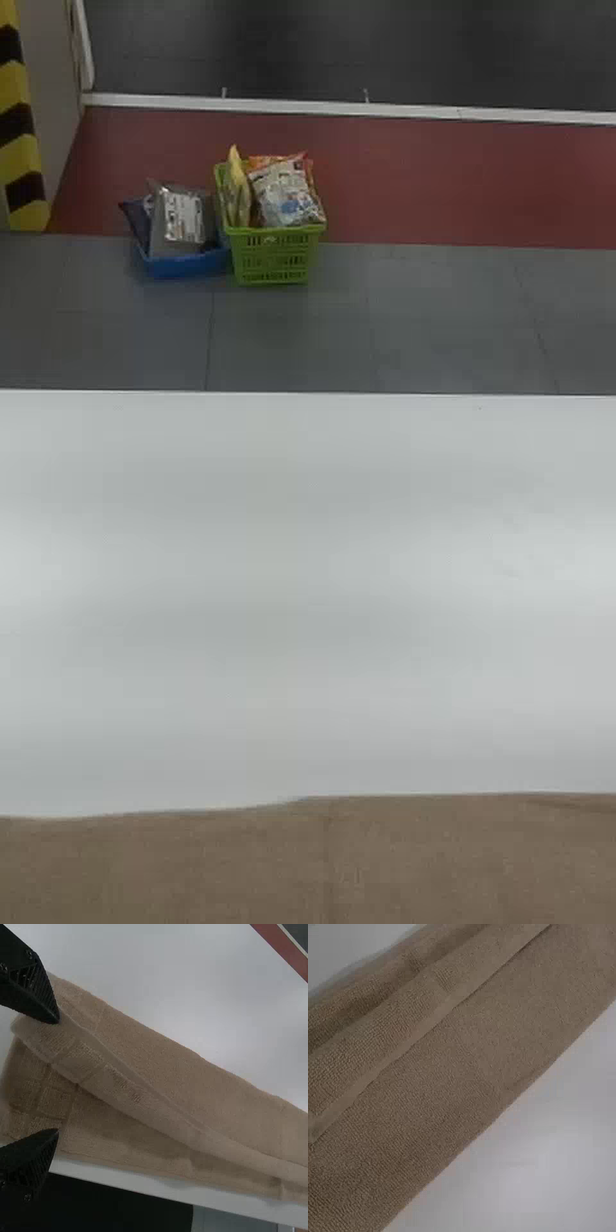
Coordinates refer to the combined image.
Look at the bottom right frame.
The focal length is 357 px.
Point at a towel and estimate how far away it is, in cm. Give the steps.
Location: (433, 1108)
Edges: (368, 958), (509, 1103)
Size in pixels = sqrt((509 - 368)**2 + (1103 - 958)**2) = 202 px
Actual size ~ 16.7 cm
Depth = focal length * actual size / size in pixels = 357 * 16.7 / 202 = 29.5 cm
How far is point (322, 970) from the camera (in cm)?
24.5
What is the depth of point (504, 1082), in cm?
31.3
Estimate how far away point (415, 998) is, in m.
0.27
